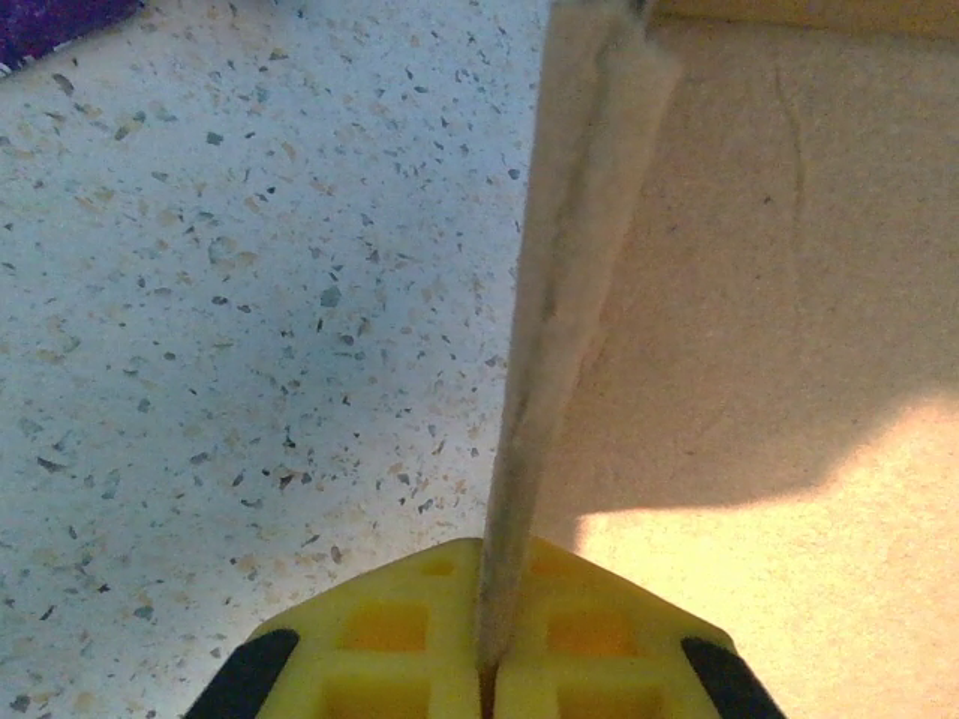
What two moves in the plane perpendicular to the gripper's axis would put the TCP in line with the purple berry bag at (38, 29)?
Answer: Left: 0.076m, then up: 0.078m
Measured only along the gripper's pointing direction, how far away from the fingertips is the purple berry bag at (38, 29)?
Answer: 0.043m
